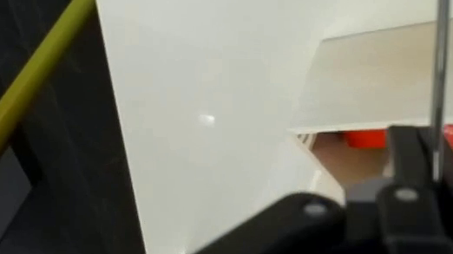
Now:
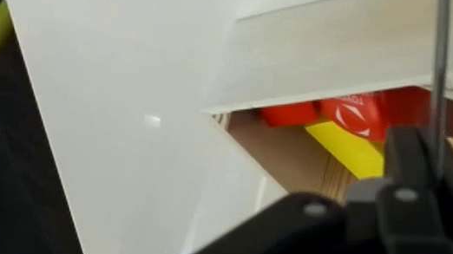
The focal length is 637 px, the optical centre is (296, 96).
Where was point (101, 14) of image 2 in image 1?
[188, 27]
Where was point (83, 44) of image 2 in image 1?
[167, 55]
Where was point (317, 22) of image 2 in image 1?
[406, 48]
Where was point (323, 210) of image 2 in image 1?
on the gripper
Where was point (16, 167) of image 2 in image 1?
[76, 158]
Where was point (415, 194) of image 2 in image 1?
on the gripper
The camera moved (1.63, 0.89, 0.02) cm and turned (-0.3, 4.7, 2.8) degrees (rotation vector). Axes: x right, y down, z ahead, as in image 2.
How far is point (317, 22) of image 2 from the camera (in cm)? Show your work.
Same point in image 1: (406, 48)
Lens distortion: small
Corrected for the turn = (406, 48) rotated by (0.3, -4.7, -2.8) degrees = (350, 41)
Shift in x = 350 − 317 = 33 px
Pixels from centre = 350 − 296 = 54 px
Depth = (focal length × move right − pixels from centre × move ahead) / shift = (637 × 1.63 − 54 × 0.02) / 33 = (1038.31 − 1.08) / 33 = 1037.23 / 33 = 31.4 cm
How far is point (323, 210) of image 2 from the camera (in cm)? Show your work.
Same point in image 1: it moves with the camera, so can't triangulate
Depth by eye ≈ 11.9 cm
